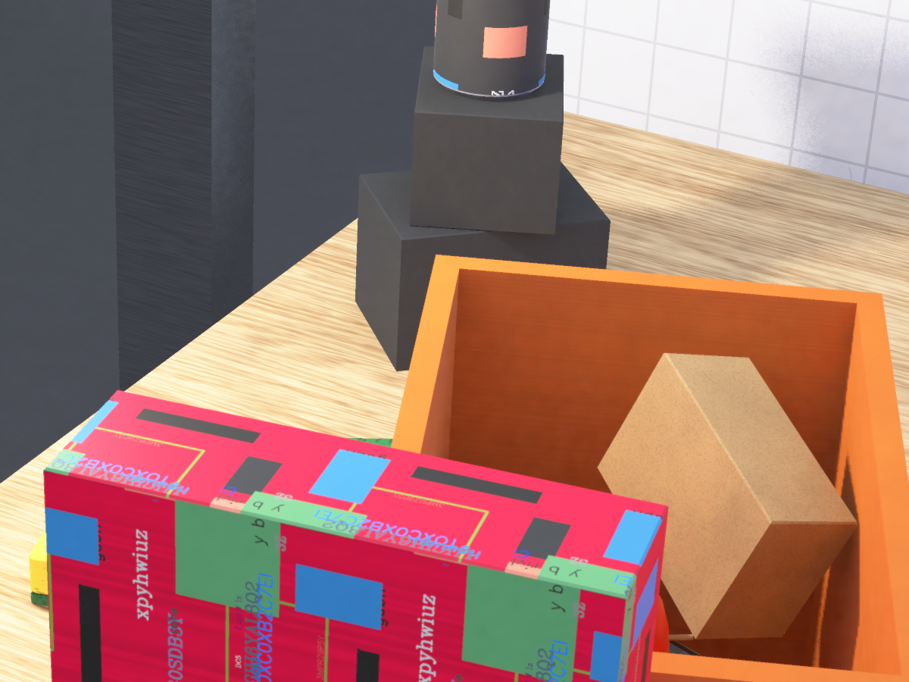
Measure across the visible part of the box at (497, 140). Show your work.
Real span ≈ 8.5 cm
Endpoints: (413, 135), (561, 145)
Apparent span = √((561 - 413)² + (145 - 135)²) = 148 px
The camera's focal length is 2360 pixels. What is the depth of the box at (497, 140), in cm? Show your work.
Distance = focal length × real span / apparent span = 2360 × 8.5 / 148 = 135.5 cm
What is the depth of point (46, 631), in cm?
116.7
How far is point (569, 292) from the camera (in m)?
1.052
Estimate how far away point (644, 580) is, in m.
0.706
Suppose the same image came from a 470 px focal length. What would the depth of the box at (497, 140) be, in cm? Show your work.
Distance = focal length × real span / apparent span = 470 × 8.5 / 148 = 27.0 cm
